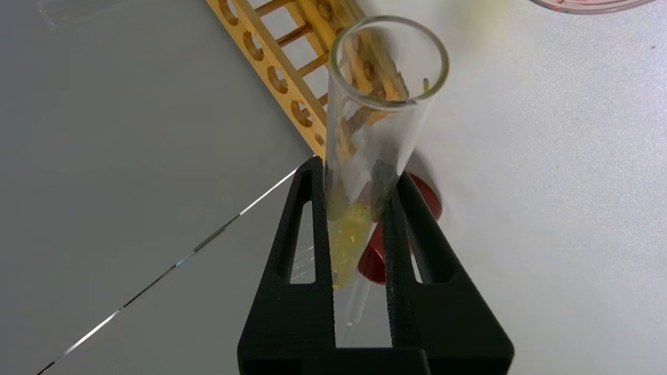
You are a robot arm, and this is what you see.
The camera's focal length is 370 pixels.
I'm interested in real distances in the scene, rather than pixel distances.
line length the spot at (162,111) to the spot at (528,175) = 0.383 meters
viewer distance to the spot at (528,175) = 0.272 meters
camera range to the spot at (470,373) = 0.067 meters
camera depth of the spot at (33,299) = 0.360 meters
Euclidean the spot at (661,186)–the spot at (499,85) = 0.106 meters
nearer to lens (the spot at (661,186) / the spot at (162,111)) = The spot at (661,186)
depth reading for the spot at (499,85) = 0.242 meters
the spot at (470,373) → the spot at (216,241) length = 0.410 meters
